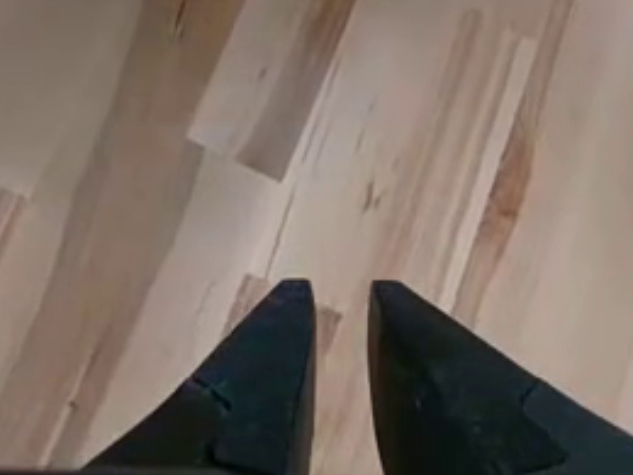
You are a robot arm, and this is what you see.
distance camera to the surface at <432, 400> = 76 mm
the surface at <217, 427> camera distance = 66 mm
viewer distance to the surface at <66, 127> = 305 mm
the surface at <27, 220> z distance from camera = 298 mm
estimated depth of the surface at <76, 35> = 309 mm
